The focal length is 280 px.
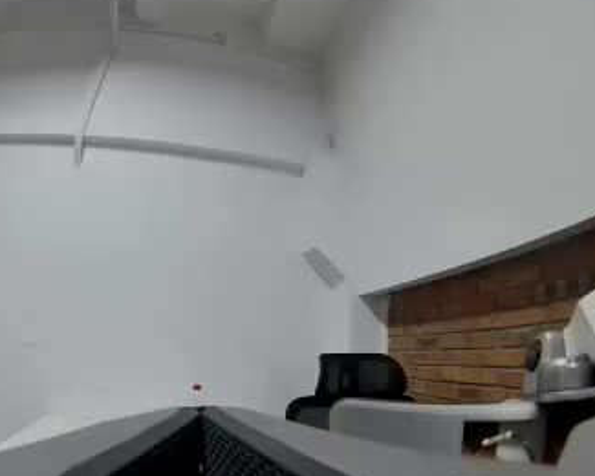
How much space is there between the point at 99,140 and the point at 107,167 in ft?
0.58

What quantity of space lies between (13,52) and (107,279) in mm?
2015

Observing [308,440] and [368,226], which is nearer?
[308,440]

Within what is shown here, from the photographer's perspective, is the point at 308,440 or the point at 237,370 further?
the point at 237,370

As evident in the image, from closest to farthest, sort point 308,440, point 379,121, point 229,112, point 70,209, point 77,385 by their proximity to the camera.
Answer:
point 308,440
point 77,385
point 70,209
point 379,121
point 229,112

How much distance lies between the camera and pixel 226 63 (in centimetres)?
175.4

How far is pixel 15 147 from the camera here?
103.4 centimetres

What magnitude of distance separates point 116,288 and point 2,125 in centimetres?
129.9

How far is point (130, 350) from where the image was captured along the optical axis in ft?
3.28

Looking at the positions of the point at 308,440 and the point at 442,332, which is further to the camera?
the point at 442,332

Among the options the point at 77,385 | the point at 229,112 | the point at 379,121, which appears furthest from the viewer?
the point at 229,112

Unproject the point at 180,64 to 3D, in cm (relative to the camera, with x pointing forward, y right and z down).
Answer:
(160.2, -70.1, -119.5)

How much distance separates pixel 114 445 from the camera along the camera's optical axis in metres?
0.06

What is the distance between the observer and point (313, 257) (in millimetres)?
1454

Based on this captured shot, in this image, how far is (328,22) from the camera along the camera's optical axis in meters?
1.83

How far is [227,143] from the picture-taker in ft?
4.95

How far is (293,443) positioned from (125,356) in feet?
4.12

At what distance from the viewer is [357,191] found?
1534mm

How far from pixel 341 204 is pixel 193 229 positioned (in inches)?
31.43

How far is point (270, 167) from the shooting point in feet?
5.34

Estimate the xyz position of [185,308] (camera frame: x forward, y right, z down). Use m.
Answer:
(1.169, -0.501, 0.327)

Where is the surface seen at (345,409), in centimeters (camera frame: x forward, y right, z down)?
(13.5, 3.0, 8.7)

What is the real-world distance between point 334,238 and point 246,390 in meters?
0.85
